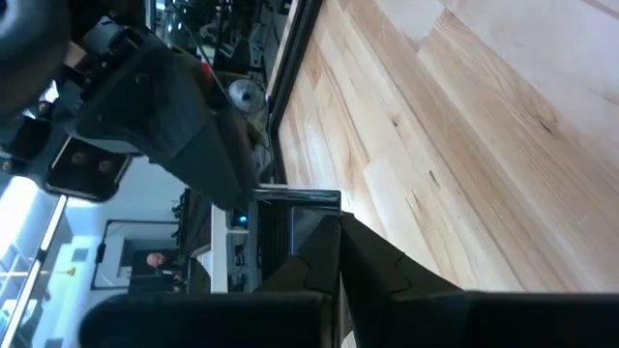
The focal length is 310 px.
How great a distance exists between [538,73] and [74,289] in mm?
4369

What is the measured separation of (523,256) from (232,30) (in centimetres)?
449.5

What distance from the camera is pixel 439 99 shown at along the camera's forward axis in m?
0.253

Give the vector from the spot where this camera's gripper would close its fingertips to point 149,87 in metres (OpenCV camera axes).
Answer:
(-0.090, -0.063, 0.043)

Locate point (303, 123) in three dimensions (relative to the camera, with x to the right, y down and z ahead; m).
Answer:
(-0.015, -0.096, 0.560)

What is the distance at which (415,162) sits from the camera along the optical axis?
0.275 meters

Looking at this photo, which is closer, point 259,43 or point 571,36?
point 571,36

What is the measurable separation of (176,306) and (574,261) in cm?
19.5

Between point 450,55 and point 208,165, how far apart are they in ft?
0.681

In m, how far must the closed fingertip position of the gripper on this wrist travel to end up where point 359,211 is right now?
0.252

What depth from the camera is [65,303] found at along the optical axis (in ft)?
10.842

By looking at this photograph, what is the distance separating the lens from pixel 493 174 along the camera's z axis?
203 mm

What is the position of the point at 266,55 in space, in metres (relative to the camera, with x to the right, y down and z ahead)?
(-0.619, -1.671, 4.287)

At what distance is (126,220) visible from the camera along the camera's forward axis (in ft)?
12.141

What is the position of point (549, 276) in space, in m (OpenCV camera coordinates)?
(0.129, 0.054, 0.167)

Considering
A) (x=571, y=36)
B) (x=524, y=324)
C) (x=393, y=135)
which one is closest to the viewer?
(x=524, y=324)

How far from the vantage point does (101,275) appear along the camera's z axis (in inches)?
137.14

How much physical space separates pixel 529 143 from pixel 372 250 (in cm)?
16.0

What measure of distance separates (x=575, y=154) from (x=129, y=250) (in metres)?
4.267

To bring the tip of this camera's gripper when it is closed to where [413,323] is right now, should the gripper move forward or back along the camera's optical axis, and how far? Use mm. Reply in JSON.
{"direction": "back", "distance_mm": 61}

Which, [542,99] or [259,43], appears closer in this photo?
[542,99]

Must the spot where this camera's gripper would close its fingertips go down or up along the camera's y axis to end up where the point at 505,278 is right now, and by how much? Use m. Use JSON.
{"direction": "down", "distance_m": 0.043}

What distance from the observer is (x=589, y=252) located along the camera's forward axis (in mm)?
152

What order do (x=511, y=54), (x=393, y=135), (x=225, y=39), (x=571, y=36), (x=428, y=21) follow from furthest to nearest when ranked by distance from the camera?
(x=225, y=39)
(x=393, y=135)
(x=428, y=21)
(x=511, y=54)
(x=571, y=36)

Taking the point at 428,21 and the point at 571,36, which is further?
the point at 428,21

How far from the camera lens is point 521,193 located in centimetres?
18.5

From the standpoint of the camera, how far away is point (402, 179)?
28.9cm
